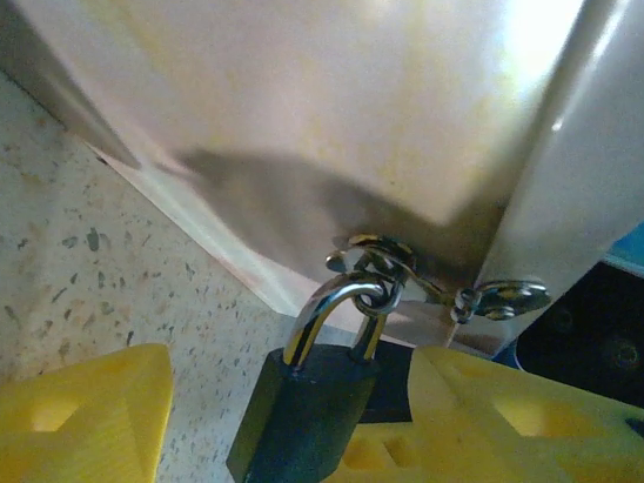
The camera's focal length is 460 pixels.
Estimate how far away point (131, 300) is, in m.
0.11
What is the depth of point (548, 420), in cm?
6.9
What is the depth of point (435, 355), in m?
0.08
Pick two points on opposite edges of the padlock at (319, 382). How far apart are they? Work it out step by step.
True size ≈ 2.3 cm
Edge pixels: (265, 362), (366, 401)
Size in the image = √((366 - 265)² + (401 - 362)²) = 108 px
